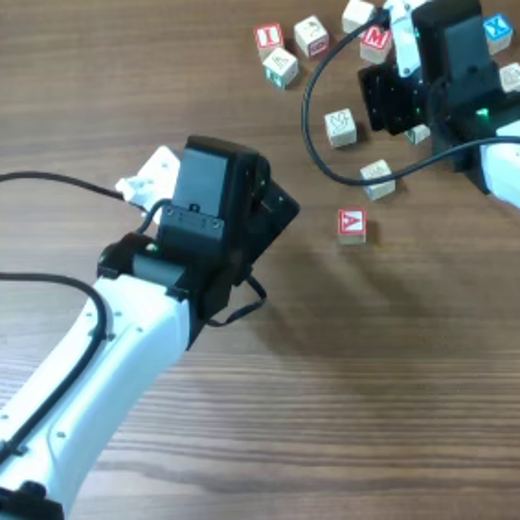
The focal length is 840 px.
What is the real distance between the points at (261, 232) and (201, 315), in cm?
16.7
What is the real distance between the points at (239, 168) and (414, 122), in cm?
27.8
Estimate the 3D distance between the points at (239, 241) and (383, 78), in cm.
24.1
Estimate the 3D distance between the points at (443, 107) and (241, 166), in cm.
21.8
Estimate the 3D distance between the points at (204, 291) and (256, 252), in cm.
17.6
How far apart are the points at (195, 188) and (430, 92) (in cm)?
27.3
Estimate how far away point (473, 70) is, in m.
0.721
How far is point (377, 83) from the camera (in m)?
0.829
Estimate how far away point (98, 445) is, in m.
0.502
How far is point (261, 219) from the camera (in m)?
0.754
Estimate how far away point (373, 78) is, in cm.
83.6
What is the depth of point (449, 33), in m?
0.699
